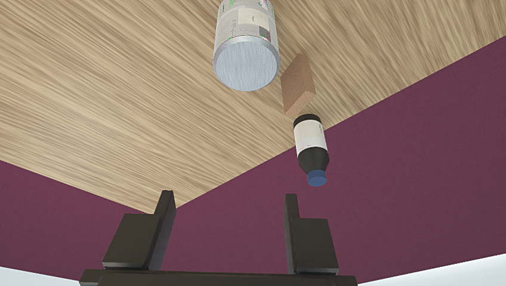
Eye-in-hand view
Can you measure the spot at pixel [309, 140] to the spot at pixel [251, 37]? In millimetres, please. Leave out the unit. 246
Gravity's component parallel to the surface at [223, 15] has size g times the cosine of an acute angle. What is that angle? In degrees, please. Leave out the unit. 0
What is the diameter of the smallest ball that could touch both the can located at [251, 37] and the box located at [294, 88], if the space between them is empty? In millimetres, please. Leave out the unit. 58
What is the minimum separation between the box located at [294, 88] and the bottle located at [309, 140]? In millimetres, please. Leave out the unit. 85
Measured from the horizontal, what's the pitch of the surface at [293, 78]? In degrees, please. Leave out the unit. 90
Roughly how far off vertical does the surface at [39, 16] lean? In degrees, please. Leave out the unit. 90
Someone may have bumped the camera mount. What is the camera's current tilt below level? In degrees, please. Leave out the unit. 39
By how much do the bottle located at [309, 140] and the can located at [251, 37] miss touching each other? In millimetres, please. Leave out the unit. 175
